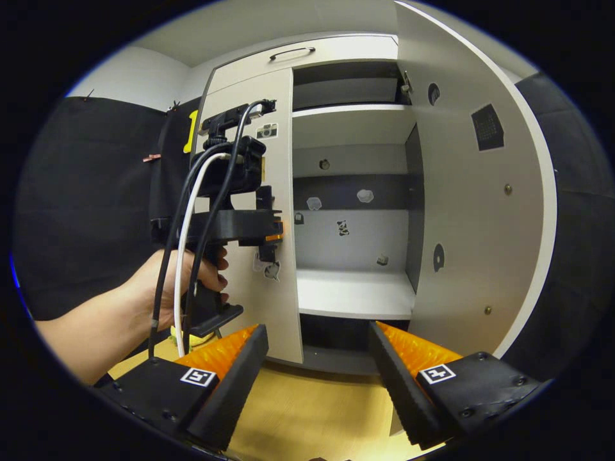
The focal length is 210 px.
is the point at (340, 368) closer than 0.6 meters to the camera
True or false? True.
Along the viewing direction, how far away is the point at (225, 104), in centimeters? 36.7 centimeters.
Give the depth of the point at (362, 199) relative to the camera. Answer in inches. 23.5 inches.
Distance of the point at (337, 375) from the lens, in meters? 0.460 meters.
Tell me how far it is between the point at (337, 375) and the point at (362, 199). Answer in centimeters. 61.6 centimeters.
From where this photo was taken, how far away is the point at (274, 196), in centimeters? 35.9 centimeters.
